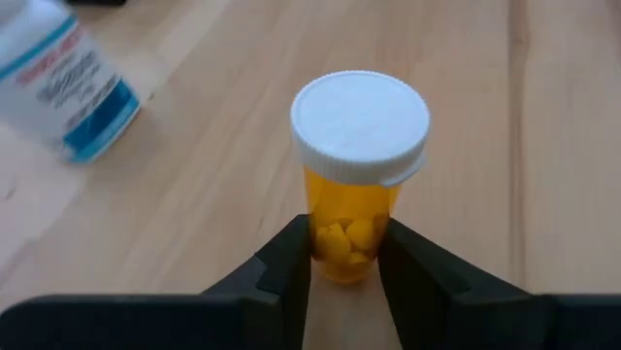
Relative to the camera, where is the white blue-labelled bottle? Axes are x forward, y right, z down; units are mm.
(143, -111, -35)
